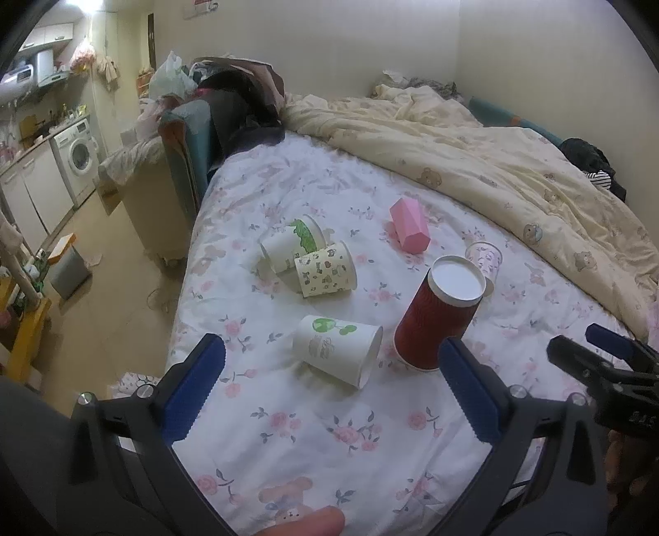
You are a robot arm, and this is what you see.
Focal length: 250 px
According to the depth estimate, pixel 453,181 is 54.3 centimetres from the camera.
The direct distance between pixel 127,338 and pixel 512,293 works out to 123.7 centimetres.
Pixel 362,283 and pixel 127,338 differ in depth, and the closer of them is pixel 362,283.
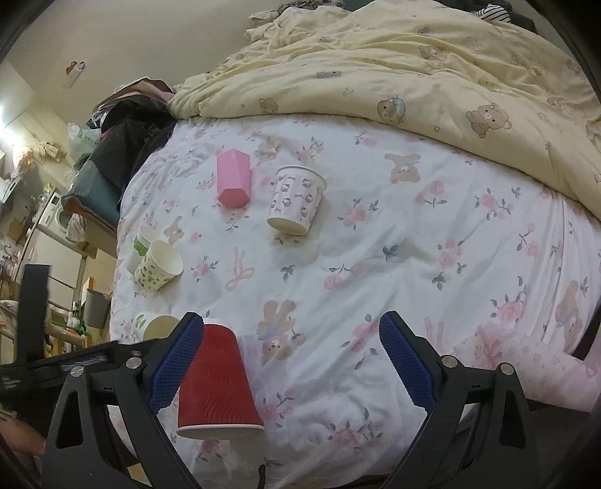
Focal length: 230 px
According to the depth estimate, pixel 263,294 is 28.5 centimetres from the camera.
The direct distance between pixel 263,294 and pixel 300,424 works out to 16.2 centimetres.
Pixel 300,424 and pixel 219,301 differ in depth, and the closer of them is pixel 300,424.
